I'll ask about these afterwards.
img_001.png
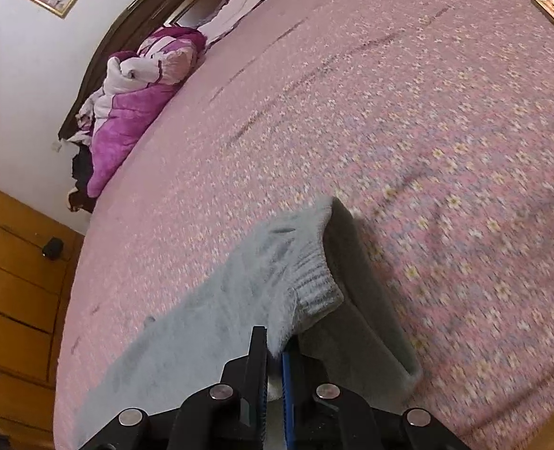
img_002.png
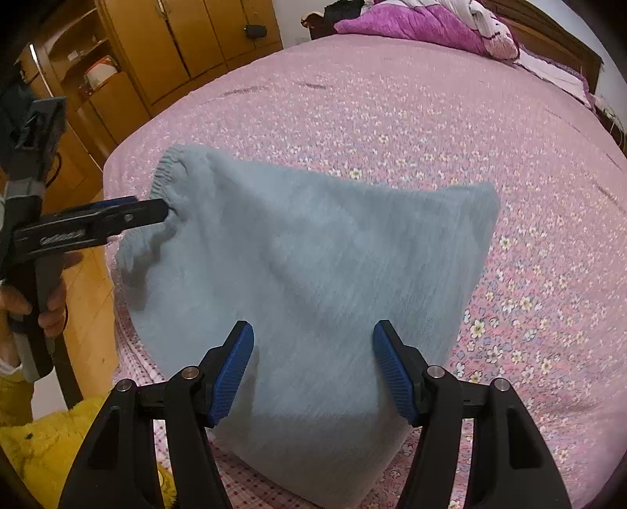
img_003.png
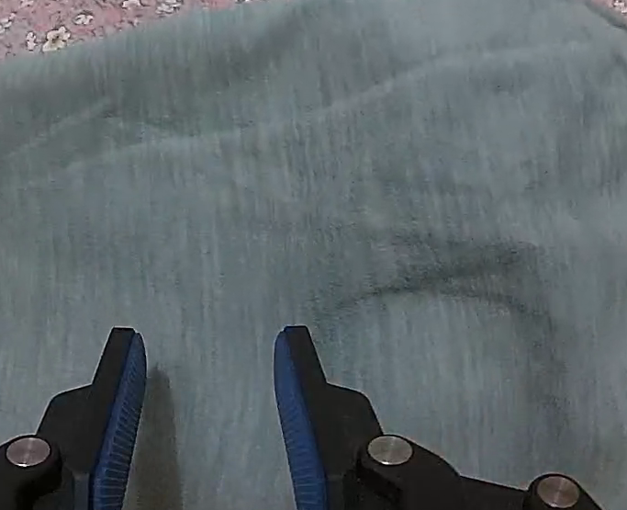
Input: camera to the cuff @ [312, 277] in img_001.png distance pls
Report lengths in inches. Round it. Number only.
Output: 5
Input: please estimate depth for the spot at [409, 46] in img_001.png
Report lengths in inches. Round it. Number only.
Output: 11
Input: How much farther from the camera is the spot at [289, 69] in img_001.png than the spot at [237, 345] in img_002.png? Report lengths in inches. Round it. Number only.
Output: 13
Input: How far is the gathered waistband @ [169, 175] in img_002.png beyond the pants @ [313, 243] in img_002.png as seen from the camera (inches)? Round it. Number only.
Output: 1
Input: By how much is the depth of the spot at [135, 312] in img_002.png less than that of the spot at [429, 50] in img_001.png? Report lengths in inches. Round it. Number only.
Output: 4
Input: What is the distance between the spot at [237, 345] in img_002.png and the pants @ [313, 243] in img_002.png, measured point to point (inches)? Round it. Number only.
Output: 3
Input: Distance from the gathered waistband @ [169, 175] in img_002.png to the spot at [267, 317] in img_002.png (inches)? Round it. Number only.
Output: 6
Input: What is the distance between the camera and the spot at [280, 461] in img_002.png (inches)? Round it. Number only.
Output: 4
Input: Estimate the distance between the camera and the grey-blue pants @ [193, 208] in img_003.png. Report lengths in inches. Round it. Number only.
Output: 6
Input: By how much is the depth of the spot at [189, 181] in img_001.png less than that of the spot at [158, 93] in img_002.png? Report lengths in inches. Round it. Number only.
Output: 24
